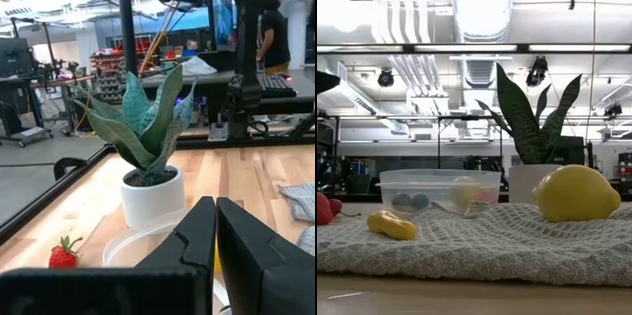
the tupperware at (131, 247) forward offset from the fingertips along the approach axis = 20 centimetres
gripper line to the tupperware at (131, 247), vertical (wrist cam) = down by 17 centimetres
